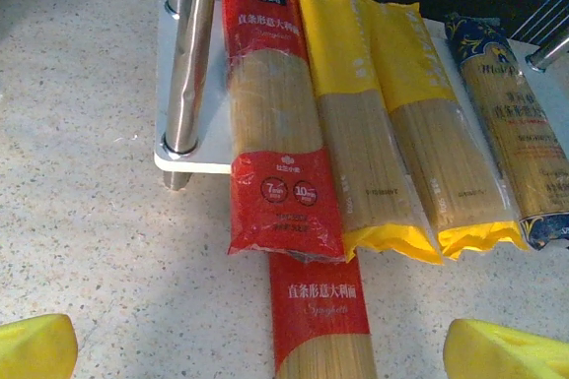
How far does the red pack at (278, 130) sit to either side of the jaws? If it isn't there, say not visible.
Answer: 1.4 centimetres right.
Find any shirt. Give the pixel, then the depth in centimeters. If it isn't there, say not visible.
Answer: not visible
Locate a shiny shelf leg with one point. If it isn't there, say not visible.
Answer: (192, 61)
